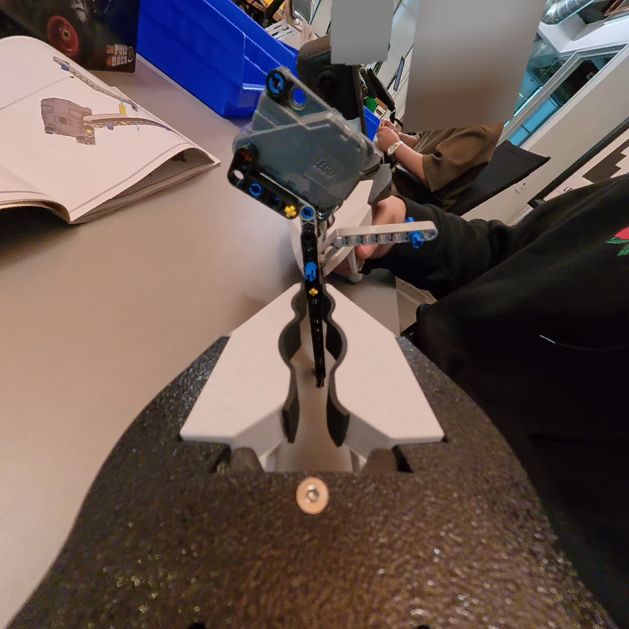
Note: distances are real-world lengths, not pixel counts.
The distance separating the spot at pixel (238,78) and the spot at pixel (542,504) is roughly 55.2 cm.
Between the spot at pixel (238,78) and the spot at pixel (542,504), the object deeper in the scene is the spot at pixel (238,78).
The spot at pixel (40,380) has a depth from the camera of 11.6 cm.
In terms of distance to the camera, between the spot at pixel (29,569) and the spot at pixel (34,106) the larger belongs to the spot at pixel (34,106).
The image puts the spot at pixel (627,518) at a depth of 15.1 cm.
